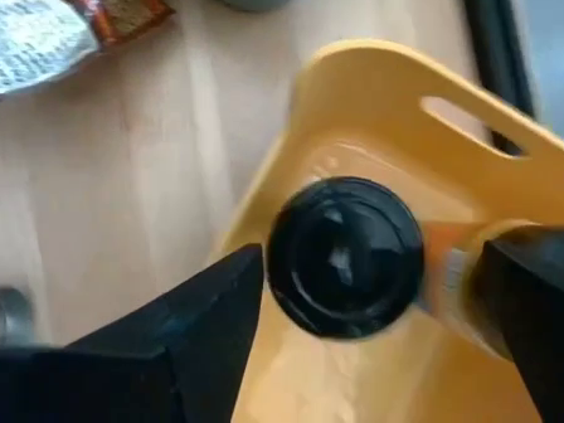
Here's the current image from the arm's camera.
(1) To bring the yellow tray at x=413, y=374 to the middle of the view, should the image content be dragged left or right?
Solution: Left.
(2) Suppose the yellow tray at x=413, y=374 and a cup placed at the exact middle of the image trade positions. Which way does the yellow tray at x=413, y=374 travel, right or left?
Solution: Left.
